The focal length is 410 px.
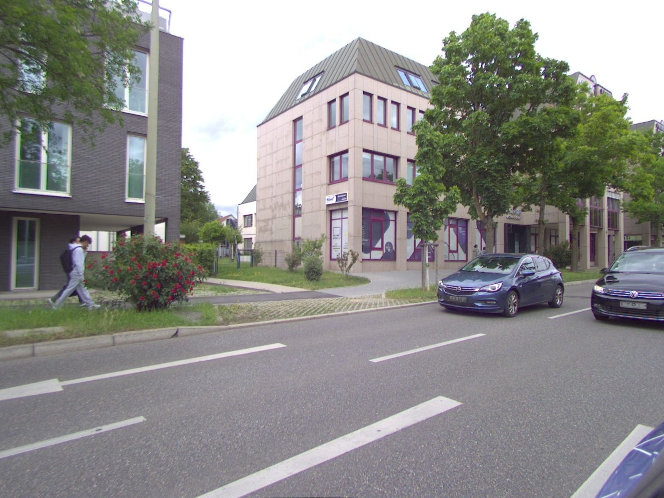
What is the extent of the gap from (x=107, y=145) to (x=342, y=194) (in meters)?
12.7

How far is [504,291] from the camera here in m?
9.47

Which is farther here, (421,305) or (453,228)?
(453,228)

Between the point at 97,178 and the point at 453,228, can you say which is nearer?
the point at 97,178

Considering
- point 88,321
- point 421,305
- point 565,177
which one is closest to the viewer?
point 88,321

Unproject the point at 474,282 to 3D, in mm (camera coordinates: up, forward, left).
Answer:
(-756, 9767, -3314)

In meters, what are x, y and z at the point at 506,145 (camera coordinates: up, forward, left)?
(4.29, 18.02, -7.51)

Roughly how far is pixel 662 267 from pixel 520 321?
12.2ft

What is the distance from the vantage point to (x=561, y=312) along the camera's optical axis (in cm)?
1021

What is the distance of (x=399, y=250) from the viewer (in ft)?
84.2

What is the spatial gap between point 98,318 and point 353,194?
17.8m

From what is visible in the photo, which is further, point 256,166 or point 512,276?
point 256,166

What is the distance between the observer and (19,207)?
46.2ft

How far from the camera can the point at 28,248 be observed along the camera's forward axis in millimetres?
15338

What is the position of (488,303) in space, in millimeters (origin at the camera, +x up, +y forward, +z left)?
(-1195, 9462, -3521)

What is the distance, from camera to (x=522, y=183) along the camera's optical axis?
2333 centimetres

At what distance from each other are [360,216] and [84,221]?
14.2 m

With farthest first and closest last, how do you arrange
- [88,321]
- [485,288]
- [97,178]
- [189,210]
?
[189,210]
[97,178]
[485,288]
[88,321]

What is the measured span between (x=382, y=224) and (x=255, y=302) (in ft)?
47.8

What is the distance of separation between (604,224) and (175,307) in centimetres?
3859

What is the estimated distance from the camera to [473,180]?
1875 centimetres

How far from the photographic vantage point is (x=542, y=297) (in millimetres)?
10624

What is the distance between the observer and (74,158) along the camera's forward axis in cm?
1488
